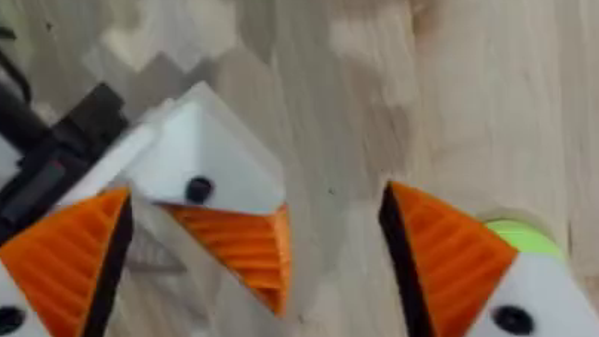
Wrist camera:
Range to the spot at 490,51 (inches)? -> 14.8
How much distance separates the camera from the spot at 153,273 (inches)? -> 16.2
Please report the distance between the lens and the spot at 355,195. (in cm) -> 40.2
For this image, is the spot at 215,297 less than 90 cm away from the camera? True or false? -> true
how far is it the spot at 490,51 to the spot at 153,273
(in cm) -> 29.0
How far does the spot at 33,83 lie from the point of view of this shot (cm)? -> 35.7
